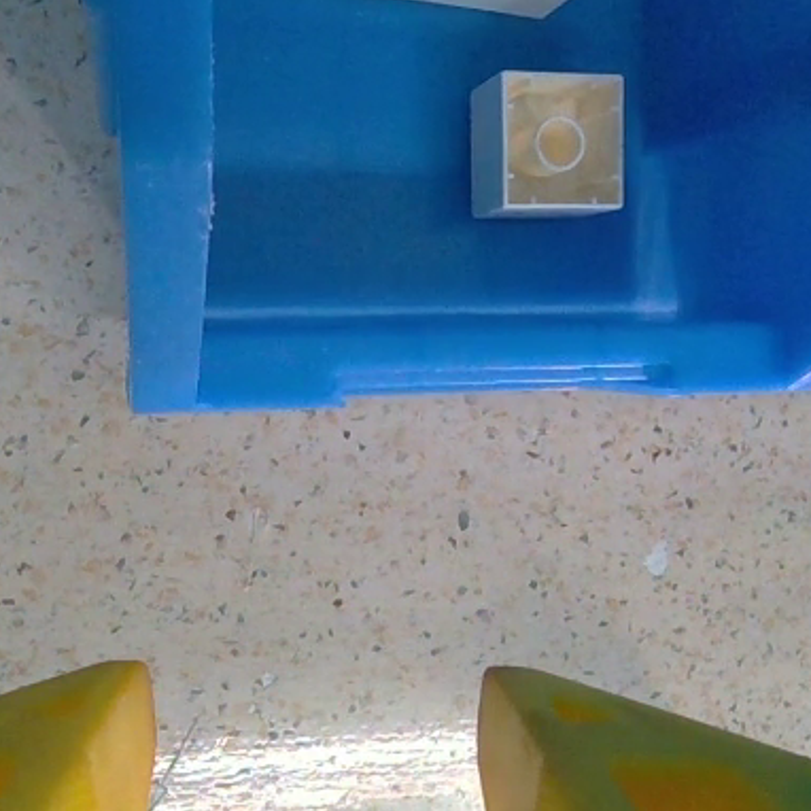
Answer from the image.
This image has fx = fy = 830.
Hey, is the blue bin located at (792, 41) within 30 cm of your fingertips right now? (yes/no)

Yes

